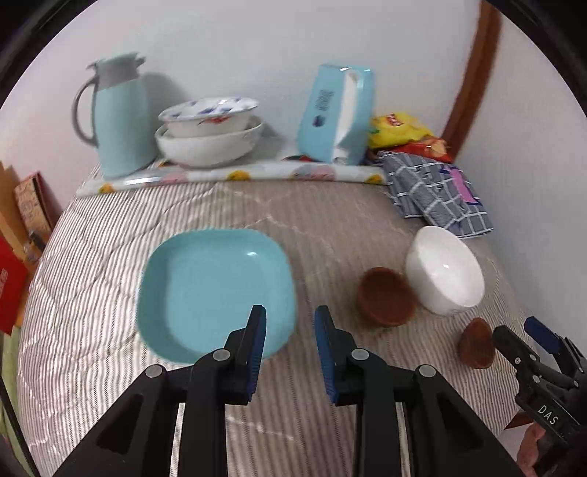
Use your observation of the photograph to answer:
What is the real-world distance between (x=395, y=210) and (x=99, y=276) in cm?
47.3

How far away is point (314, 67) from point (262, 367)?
550 millimetres

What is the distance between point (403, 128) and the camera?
16.26 inches

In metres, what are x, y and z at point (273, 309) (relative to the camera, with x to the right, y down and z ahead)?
(-0.015, 0.052, 0.212)

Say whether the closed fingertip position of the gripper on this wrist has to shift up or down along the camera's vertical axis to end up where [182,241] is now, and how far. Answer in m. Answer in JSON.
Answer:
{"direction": "up", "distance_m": 0.049}

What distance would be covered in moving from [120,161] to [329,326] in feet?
1.444

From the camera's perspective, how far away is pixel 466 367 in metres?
0.202

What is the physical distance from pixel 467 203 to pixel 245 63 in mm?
558

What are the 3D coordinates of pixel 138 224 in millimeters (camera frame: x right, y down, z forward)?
(-219, -45, 270)

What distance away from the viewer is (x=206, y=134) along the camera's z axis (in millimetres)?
290

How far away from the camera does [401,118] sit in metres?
0.421

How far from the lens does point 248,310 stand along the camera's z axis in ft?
0.699

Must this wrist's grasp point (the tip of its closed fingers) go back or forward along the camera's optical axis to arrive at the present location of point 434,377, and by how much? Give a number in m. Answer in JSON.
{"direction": "back", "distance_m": 0.072}

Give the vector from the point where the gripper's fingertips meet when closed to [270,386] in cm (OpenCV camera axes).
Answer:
(-1.7, 8.5, 4.9)

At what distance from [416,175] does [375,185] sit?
86 mm

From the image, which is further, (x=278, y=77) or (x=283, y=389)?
(x=278, y=77)

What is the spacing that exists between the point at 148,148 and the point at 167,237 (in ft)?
0.755

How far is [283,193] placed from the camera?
34.4 cm

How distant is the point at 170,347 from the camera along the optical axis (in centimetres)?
16.2

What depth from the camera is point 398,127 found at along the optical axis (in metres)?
0.417

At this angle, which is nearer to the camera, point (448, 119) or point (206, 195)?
point (206, 195)

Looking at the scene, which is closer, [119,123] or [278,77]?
[119,123]

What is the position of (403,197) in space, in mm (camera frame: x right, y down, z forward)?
(200, -100, 351)

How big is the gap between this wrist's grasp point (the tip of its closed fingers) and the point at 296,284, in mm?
121

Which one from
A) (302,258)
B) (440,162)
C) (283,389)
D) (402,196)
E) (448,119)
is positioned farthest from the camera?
(448,119)

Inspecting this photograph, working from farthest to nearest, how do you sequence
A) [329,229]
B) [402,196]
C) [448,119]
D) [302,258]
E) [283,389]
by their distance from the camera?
[448,119] > [402,196] > [329,229] > [302,258] > [283,389]

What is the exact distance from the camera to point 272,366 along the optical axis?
19.2cm
